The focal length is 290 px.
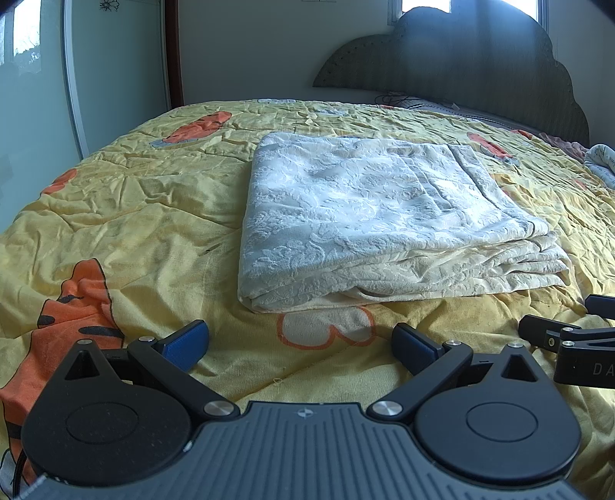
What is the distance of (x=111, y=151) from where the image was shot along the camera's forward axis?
0.377 metres

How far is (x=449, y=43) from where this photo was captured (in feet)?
3.445

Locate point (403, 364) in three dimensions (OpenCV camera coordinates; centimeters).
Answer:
(5.0, 5.4, 13.2)

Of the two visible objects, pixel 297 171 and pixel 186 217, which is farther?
pixel 297 171

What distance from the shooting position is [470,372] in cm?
8.1

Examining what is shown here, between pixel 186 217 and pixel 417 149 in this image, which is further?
pixel 417 149

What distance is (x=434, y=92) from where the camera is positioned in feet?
4.047

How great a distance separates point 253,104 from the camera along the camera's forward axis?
65.0 centimetres

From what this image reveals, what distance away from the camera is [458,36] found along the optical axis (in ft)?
3.324

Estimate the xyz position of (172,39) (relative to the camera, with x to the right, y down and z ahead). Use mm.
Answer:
(-703, -1170, 1075)

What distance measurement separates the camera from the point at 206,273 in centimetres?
17.6

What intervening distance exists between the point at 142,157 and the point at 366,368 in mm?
394

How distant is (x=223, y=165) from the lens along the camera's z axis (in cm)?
31.2

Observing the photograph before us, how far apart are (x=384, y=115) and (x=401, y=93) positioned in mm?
899

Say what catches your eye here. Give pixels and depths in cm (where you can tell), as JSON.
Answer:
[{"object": "towel", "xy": [368, 215], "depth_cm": 19.9}, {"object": "high window", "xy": [427, 1]}, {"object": "dark scalloped padded headboard", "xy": [480, 65], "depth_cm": 109.1}, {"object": "pale wall", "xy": [250, 50], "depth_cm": 118.3}]

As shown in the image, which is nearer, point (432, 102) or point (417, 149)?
point (417, 149)

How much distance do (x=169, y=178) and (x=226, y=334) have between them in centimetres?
21.8

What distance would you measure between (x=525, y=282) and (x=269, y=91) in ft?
4.949
